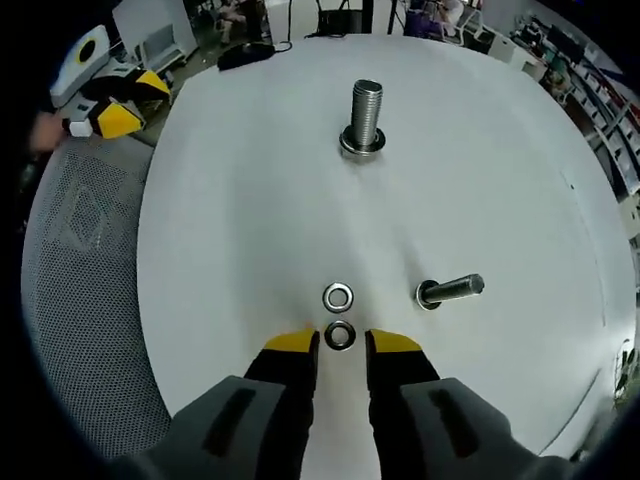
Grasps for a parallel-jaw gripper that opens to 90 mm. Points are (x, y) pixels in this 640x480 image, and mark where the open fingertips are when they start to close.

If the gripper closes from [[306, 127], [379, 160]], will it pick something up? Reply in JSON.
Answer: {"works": false, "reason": "misses"}

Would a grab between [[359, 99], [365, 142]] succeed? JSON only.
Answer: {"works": true}

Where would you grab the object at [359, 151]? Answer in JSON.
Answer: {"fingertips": [[336, 122], [387, 113]]}

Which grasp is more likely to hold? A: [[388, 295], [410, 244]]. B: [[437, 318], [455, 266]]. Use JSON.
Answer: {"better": "B", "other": "misses"}

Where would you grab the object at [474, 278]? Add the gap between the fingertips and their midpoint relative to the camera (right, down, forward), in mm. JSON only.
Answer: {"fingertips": [[443, 263], [452, 318]], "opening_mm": 32, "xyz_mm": [63, 29, 102]}

